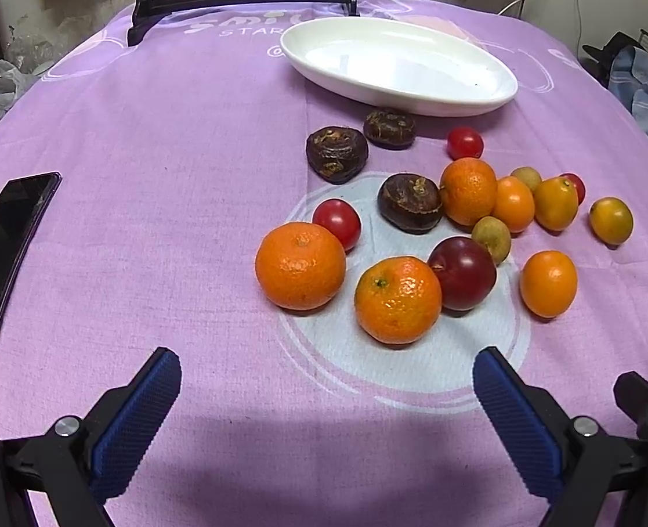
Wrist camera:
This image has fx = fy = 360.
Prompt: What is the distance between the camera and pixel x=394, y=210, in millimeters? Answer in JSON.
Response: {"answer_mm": 215}

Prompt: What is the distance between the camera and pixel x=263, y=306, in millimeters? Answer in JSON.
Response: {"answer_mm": 188}

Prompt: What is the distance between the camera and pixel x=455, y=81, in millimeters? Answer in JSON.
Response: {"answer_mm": 344}

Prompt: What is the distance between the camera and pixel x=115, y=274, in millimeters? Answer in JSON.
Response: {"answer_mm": 194}

